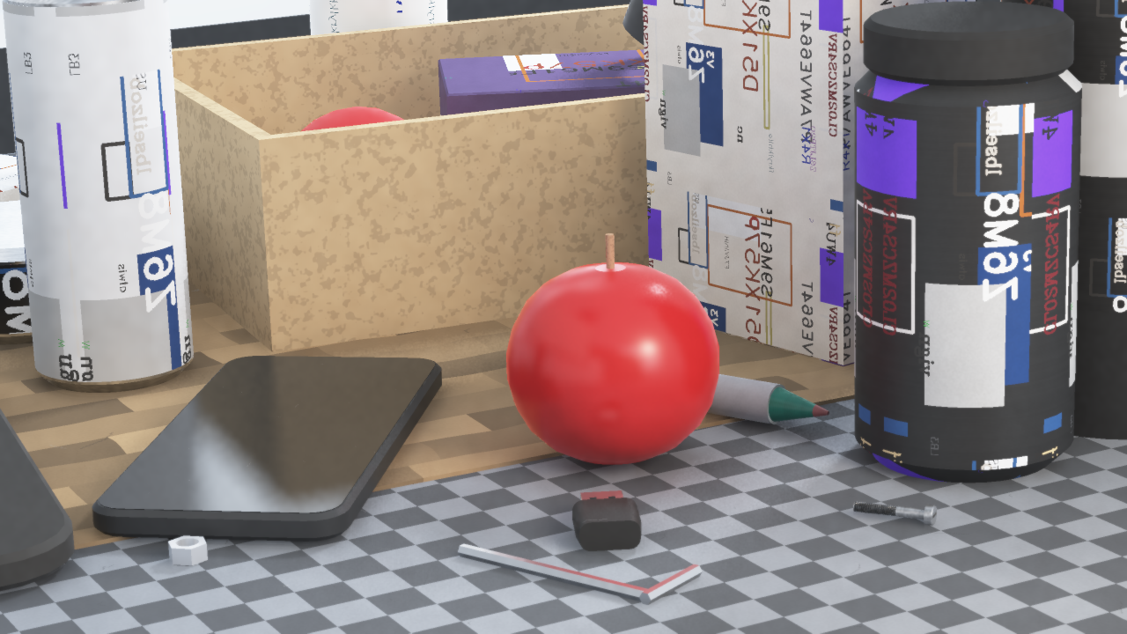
Compared with the phone near (272, 450), the spot at (583, 258) is farther from the lens by 0.17 m.
In this image, the depth of the nut near (187, 550) is roughly 0.70 m.
Depth comparison of the spot at (586, 28) and the spot at (534, 508): the farther is the spot at (586, 28).
As far as I can tell, the bolt near (899, 511) is 0.71 m from the camera.
The camera's distance to the jar near (966, 239) comes out to 0.72 m.
From the viewpoint of this photo, the spot at (1005, 64) is 0.71 m away.
In camera coordinates, the spot at (860, 141) has a depth of 0.73 m.
